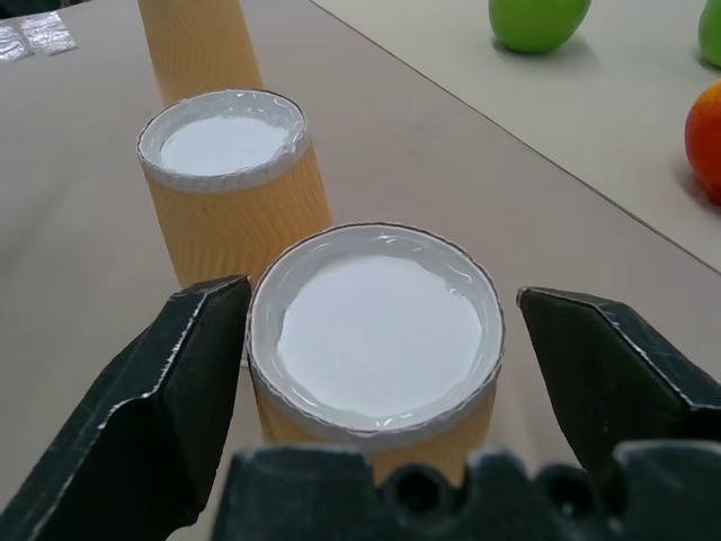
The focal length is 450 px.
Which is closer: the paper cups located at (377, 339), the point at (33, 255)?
The paper cups located at (377, 339)
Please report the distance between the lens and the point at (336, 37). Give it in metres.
~0.429 m
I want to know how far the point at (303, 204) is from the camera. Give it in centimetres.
~14.3 cm
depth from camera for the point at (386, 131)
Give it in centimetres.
~30.9 cm
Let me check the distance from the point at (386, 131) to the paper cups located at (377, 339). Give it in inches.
~9.6 in
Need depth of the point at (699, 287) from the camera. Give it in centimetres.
~20.9 cm
